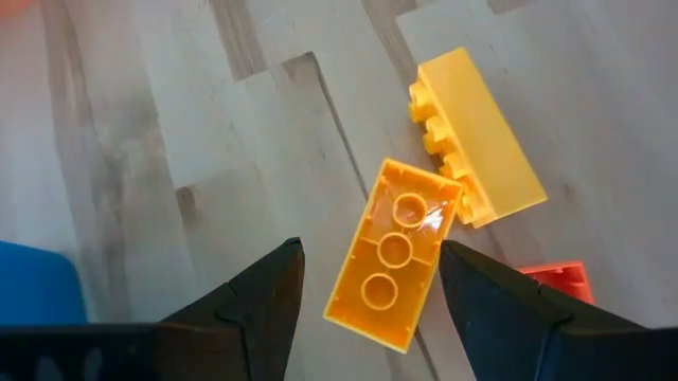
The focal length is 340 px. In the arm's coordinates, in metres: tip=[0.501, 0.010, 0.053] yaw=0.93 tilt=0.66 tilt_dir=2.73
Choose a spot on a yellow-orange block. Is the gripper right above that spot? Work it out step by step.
Yellow-orange block: pixel (392, 254)
Going straight down, the gripper lands at: (378, 260)
Offset right in the image: about 0.005 m
Offset up in the image: about 0.002 m
Image right, in the arm's axes = (cos(yaw), sin(yaw)) = (cos(0.93), sin(0.93)) = (0.598, 0.802)
Image up, in the arm's axes = (-sin(yaw), cos(yaw)) = (-0.802, 0.598)
Move = offset right * image right + offset up * image up = 0.005 * (0.598, 0.802) + 0.002 * (-0.802, 0.598) = (0.001, 0.005) m
Target = tip + move = (0.501, 0.010) + (0.001, 0.005) = (0.502, 0.015) m
Distance to move = sqrt(0.001^2 + 0.005^2) = 0.005 m
Lined up (within 0.02 m)? 0.005 < 0.02, so yes
